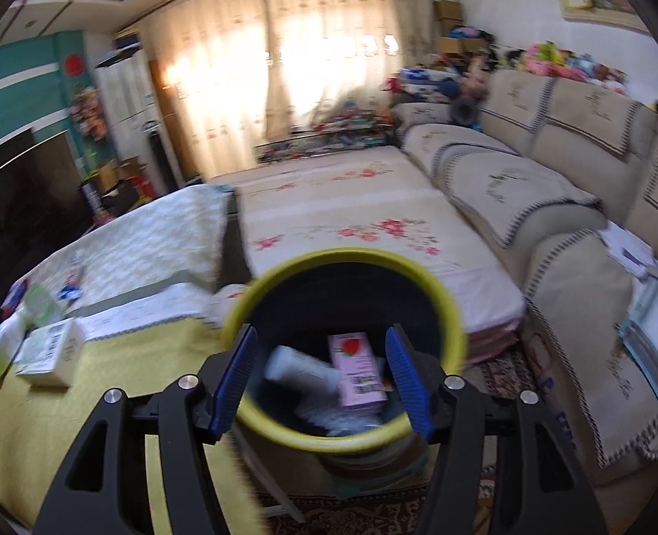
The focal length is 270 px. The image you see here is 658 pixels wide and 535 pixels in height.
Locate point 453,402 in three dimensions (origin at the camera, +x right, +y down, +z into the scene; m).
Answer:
(0.037, 0.040, 0.067)

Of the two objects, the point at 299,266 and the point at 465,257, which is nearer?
the point at 299,266

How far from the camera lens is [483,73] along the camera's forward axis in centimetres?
141.5

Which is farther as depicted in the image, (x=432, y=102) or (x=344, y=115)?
(x=344, y=115)

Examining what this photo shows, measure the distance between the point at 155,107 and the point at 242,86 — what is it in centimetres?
88.7

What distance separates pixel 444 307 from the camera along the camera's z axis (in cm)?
23.8

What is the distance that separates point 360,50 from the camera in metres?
1.964

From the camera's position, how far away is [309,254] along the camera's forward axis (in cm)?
32.8

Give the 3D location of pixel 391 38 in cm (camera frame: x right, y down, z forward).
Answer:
(63.1, -221.1, 186.3)

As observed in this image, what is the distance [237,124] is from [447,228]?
90.66 inches

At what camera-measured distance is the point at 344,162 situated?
2009mm

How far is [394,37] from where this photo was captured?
6.081 feet

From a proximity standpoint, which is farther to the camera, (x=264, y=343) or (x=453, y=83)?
(x=453, y=83)

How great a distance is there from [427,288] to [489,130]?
6.041 ft

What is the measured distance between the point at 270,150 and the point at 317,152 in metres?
0.480

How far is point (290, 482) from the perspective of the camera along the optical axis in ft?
1.942

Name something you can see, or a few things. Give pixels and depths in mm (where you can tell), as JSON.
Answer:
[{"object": "pink strawberry milk box", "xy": [359, 371], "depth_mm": 332}, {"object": "yellow-rimmed bin", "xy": [453, 327], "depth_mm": 217}, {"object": "white bottle", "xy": [297, 369], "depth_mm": 293}, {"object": "long beige sofa", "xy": [564, 196]}, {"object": "low bed", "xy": [345, 205], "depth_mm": 1440}]

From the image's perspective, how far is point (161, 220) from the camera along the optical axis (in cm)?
37.4
